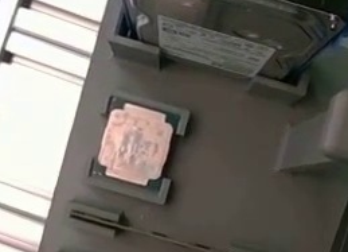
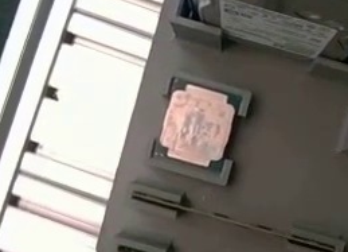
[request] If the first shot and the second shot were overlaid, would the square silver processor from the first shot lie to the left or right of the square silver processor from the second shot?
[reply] Left.
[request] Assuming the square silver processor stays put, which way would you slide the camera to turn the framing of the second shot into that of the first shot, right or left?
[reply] Right.
